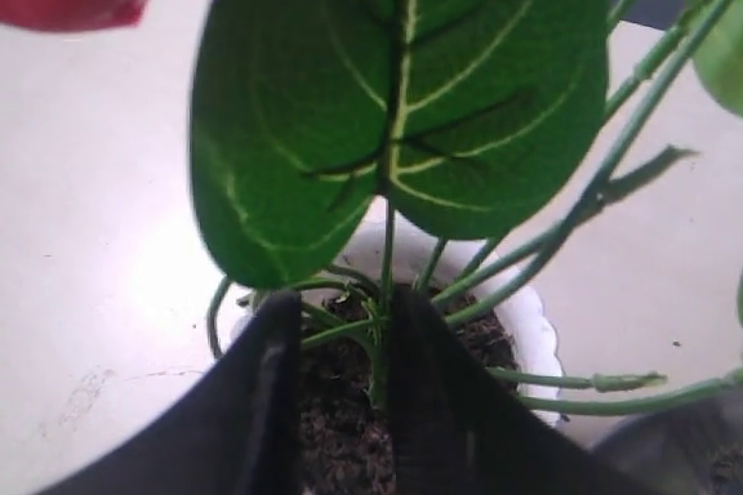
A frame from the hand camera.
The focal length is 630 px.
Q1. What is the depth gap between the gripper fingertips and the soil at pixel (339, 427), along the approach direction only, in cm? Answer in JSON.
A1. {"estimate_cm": 10.1}

